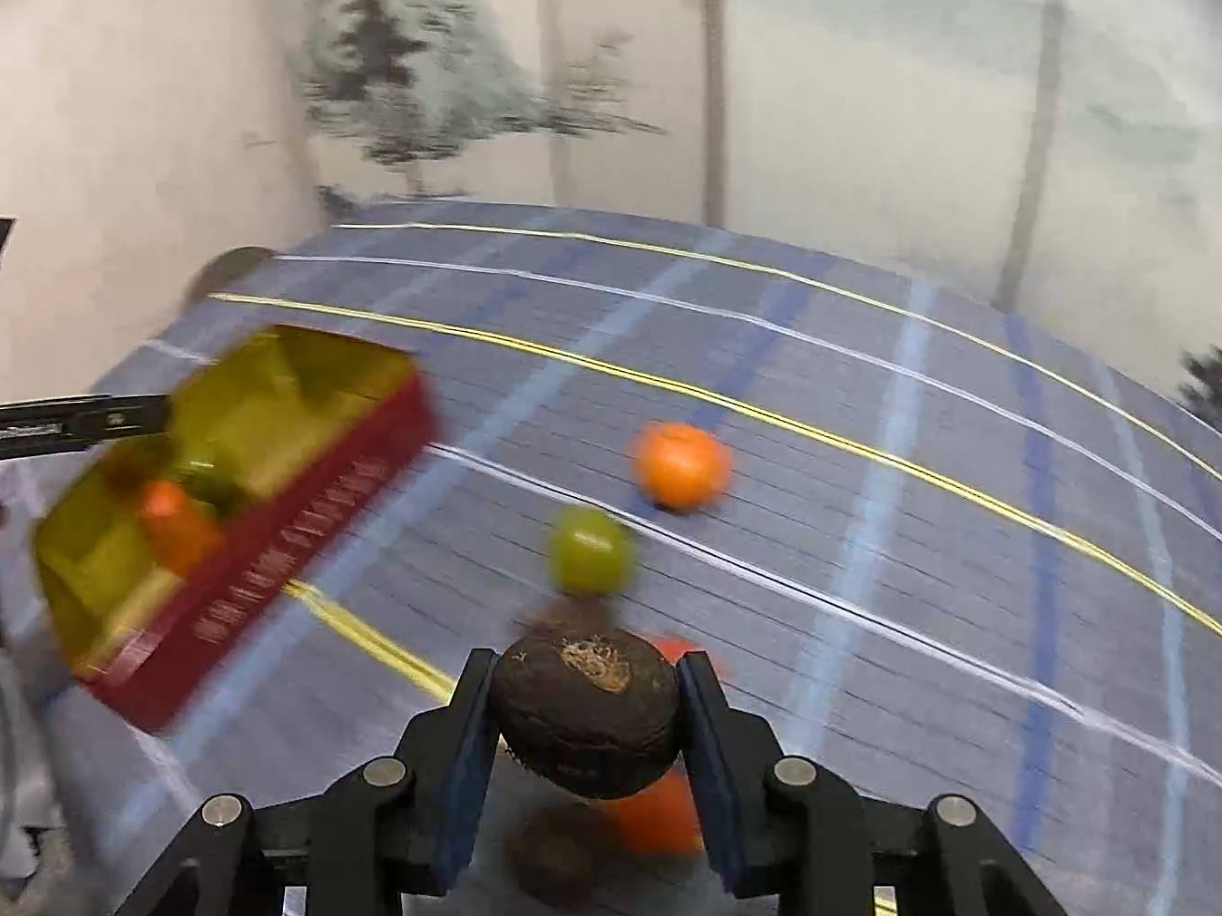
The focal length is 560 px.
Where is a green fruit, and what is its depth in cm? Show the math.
Pixel: (593, 557)
Opposite edges: (591, 507), (591, 593)
Span in pixels = 593 − 507 = 86 px
Physical span ≈ 3.2 cm
Depth = focal length × physical span ÷ span in pixels = 560 × 3.2 ÷ 86 = 20.8 cm
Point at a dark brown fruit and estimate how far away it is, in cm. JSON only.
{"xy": [583, 708], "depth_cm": 9.5}
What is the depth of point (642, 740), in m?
0.094
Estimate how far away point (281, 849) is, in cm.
6.2
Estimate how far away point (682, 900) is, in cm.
14.4
